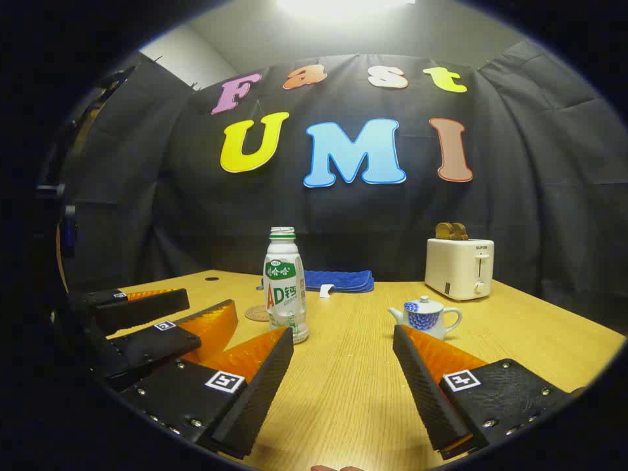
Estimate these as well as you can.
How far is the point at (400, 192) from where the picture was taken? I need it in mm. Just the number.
654
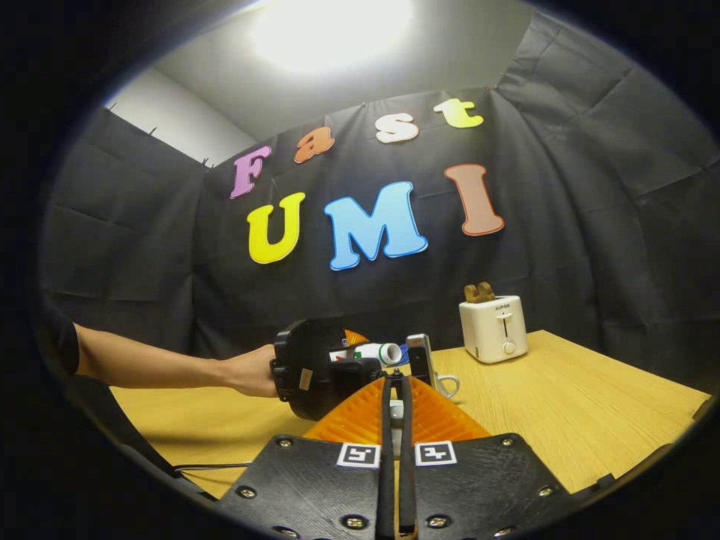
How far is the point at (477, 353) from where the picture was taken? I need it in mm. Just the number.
491
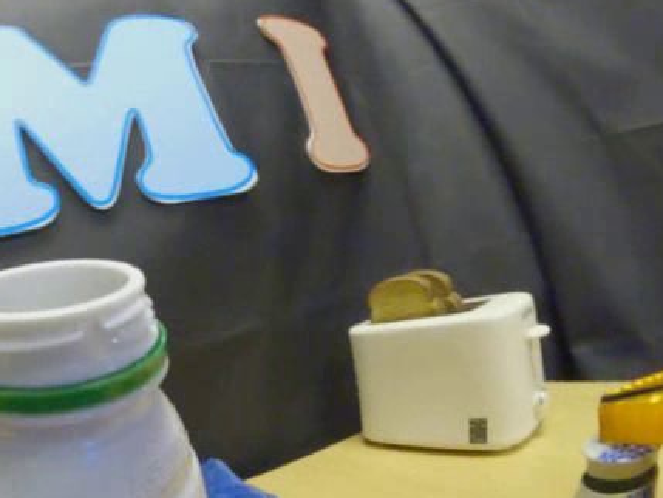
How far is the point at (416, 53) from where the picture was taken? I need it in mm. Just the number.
979
